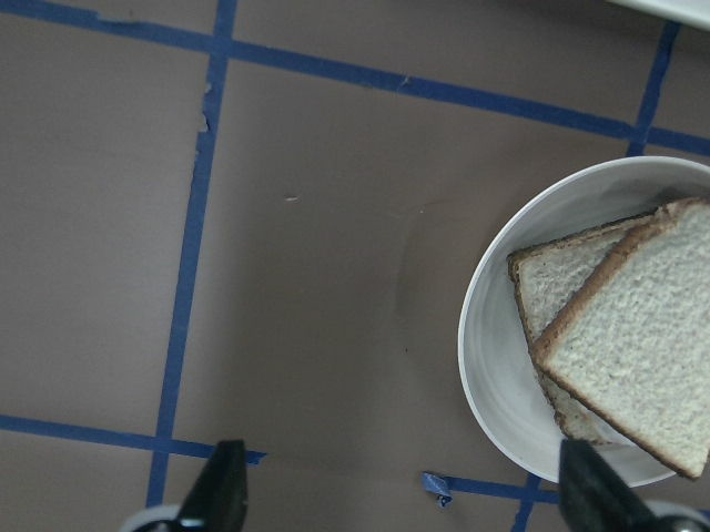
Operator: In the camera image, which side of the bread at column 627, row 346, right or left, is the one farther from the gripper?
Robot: right
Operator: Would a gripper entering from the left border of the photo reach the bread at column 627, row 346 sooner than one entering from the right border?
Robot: no
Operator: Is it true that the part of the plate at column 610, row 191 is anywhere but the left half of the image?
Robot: yes
